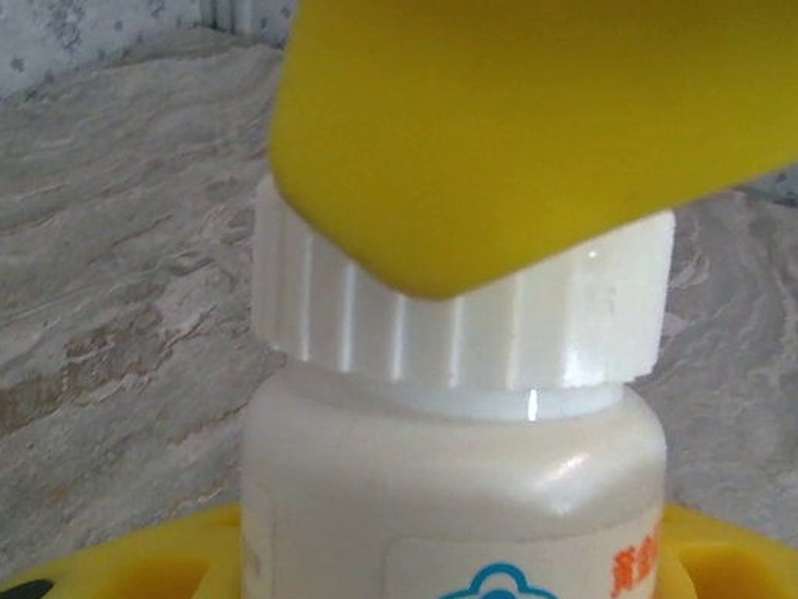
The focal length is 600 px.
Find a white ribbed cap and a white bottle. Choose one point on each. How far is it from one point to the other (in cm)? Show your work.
White ribbed cap: at (570, 321), depth ≈ 5.2 cm
White bottle: at (455, 460), depth ≈ 5.0 cm
Difference across the image ≈ 1.5 cm
Depth difference = 5.2 - 5.0 = 0.2 cm
Distance = √(difference across the image² + depth difference²) = √(1.5² + 0.2²) = 1.5 cm
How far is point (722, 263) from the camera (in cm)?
45.6
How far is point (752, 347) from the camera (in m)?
0.386
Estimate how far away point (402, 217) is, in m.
0.045
